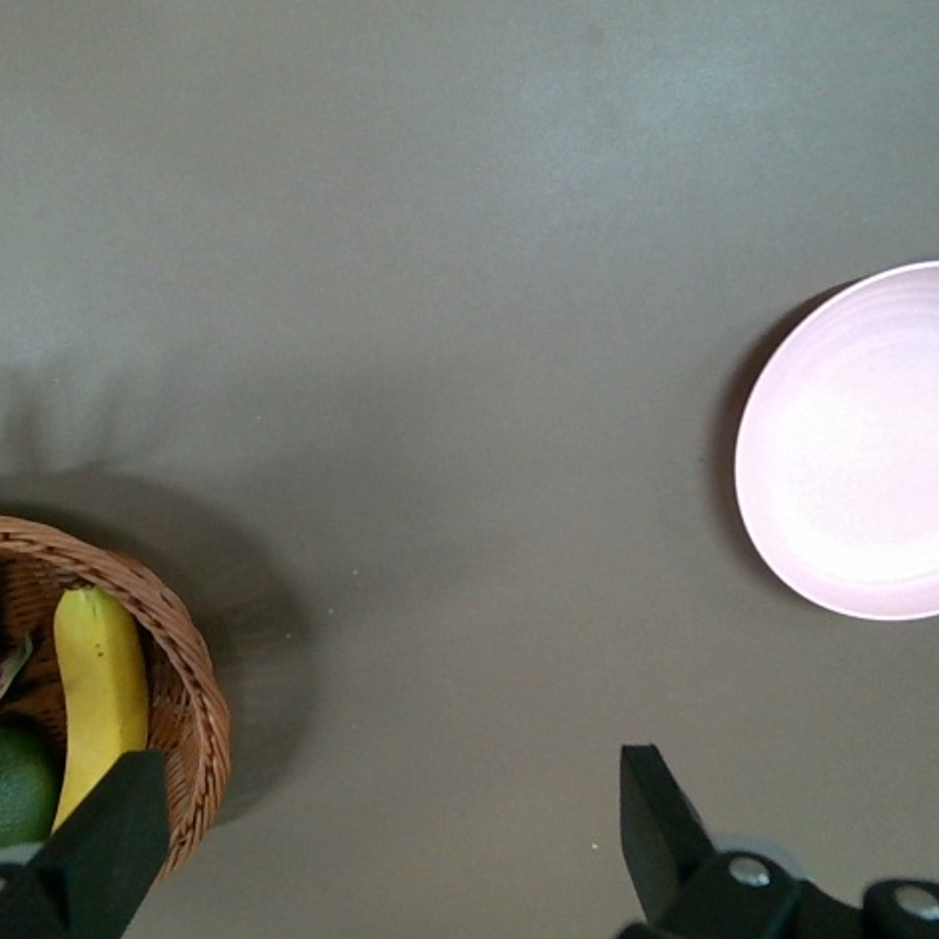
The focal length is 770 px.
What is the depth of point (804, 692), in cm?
47.5
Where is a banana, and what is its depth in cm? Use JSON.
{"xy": [96, 638], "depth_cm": 38.7}
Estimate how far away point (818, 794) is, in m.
0.496
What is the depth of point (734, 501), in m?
0.441
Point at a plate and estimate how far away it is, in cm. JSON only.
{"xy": [908, 459], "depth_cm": 42.9}
